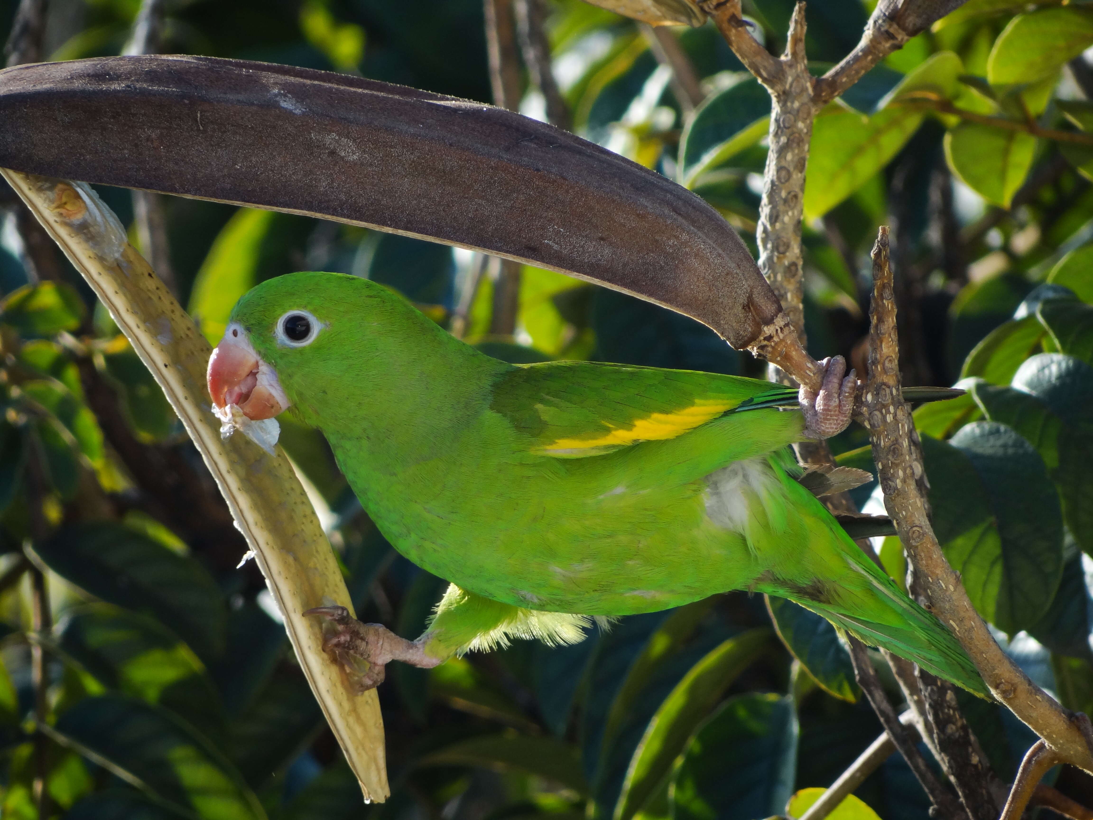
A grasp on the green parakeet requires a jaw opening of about 7.2cm.
